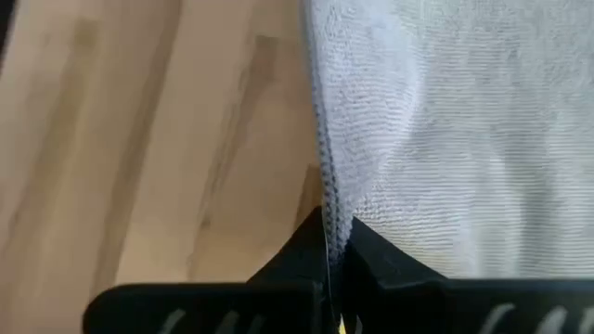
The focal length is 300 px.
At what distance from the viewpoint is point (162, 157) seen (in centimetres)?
16.2

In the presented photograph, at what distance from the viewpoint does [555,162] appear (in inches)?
5.91

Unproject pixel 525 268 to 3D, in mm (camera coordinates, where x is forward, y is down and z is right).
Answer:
(148, 51, 111)

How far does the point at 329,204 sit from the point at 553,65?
5.86 inches

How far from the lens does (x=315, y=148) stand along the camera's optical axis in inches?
6.29

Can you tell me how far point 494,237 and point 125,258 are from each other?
193mm

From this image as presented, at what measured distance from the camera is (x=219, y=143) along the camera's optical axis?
16.1cm

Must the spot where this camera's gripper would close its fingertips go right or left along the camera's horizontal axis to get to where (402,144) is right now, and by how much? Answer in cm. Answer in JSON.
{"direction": "right", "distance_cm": 4.0}

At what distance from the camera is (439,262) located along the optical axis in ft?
0.481

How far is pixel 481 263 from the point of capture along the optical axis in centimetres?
14.8

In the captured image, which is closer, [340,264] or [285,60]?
[340,264]

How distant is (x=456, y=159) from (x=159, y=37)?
17.1 cm

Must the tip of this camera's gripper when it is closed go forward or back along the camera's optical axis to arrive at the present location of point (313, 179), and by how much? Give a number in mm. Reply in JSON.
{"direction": "forward", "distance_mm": 50}

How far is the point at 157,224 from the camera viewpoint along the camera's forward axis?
0.529 feet

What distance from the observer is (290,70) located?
0.528ft

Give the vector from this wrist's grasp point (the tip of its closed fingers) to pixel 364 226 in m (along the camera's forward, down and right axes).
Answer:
(-0.023, -0.001, 0.007)

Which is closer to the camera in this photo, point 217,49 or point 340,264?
point 340,264

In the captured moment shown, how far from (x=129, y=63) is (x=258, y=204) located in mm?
106

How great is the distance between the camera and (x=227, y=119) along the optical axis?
16.2 centimetres

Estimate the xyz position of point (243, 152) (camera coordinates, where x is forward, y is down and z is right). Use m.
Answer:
(0.161, -0.008, -0.032)

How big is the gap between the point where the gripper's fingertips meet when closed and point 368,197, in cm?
4.2

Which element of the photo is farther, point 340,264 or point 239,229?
point 239,229

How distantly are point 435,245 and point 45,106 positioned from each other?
0.223m

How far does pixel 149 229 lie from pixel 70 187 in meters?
0.051

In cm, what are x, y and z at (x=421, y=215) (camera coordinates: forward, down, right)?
(14.8, 2.4, 5.9)
